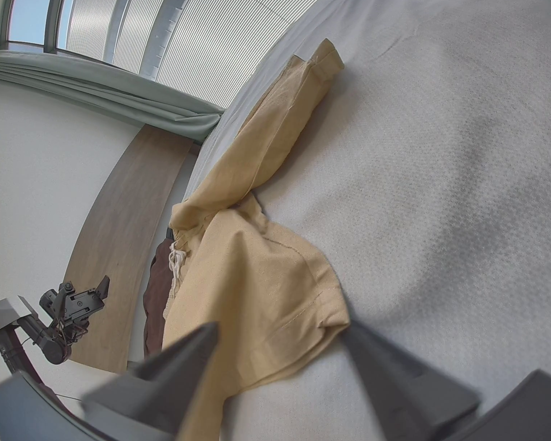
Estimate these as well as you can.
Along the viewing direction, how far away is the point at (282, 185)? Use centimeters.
15.6
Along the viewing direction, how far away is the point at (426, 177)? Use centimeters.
6.1
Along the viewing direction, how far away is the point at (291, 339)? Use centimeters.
8.6
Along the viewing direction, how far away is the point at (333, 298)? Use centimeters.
8.1
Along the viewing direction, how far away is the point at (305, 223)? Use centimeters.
11.7
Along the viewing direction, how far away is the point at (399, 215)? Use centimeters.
6.8
